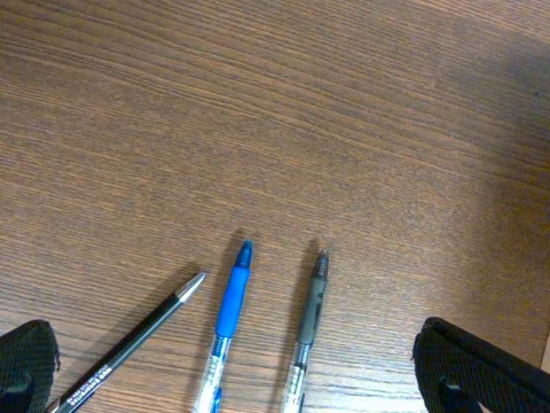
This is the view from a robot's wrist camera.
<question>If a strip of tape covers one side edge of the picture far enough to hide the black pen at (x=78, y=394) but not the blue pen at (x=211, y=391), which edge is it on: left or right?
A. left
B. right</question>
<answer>A</answer>
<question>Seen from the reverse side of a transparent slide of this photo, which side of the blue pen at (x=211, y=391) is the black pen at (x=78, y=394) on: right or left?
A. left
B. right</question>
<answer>B</answer>
